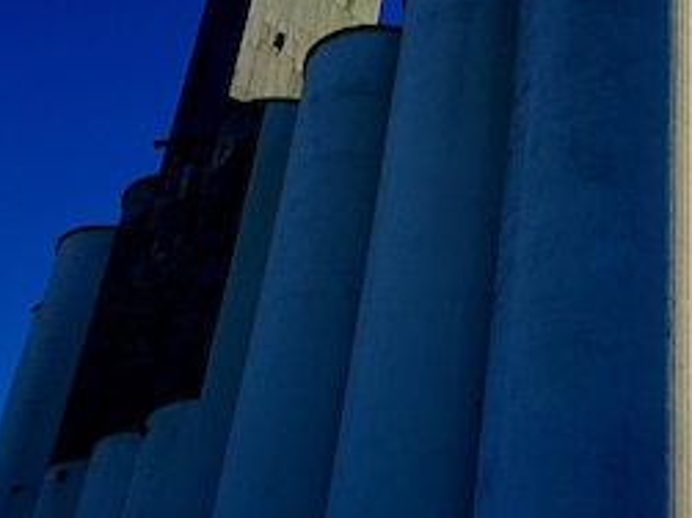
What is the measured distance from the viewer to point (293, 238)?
2284 cm

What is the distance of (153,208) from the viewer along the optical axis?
32.2 meters

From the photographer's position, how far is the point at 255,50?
33585 millimetres

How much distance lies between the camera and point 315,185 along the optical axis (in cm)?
2322

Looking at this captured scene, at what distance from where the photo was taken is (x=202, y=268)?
28.0 meters

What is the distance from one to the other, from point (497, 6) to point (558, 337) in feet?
27.2

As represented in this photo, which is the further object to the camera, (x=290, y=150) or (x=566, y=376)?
(x=290, y=150)

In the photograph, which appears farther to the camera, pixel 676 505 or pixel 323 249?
pixel 323 249

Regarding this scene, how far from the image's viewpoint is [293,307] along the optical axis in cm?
2188

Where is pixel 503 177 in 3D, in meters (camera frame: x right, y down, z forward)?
(2.61, -1.36, 19.73)

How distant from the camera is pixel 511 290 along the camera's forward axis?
16.5 metres

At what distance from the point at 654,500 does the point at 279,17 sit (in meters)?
23.7

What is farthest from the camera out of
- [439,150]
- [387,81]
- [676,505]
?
[387,81]

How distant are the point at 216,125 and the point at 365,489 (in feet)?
54.0

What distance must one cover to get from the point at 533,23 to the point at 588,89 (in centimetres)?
242

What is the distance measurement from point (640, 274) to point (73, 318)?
22.3 metres

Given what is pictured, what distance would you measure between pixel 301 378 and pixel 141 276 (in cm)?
1048

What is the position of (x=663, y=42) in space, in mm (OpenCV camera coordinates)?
(4714, -3249, 17289)

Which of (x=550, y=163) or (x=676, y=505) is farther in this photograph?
(x=550, y=163)

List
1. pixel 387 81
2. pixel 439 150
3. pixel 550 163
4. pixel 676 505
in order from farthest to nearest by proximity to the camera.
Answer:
1. pixel 387 81
2. pixel 439 150
3. pixel 550 163
4. pixel 676 505

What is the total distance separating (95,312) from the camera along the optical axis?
3267 centimetres

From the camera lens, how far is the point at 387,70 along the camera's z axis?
2410 cm

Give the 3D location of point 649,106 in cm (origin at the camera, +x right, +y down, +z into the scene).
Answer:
(434, -221, 1667)
